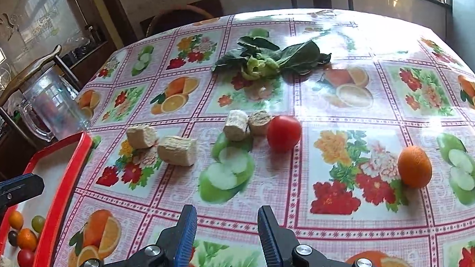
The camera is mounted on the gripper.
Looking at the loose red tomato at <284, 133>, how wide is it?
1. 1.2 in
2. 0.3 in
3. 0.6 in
1. 1.2 in
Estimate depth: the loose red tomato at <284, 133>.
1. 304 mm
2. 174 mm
2. 174 mm
